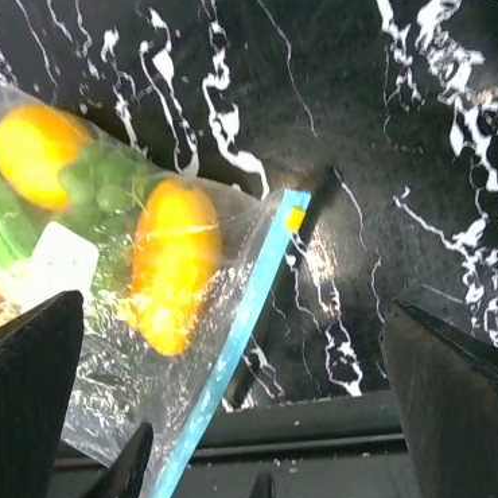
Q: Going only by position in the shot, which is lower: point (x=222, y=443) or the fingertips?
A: point (x=222, y=443)
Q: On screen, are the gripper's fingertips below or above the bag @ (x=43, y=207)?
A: below
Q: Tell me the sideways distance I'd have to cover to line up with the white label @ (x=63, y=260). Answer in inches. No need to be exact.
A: 4 left
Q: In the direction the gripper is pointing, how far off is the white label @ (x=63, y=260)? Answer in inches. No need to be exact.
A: 5
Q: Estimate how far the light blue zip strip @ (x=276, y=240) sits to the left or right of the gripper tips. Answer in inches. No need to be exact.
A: 1 right
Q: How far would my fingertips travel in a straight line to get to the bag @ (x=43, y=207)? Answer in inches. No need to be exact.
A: 9
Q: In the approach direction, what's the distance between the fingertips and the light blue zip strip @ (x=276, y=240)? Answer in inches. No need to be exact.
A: 5
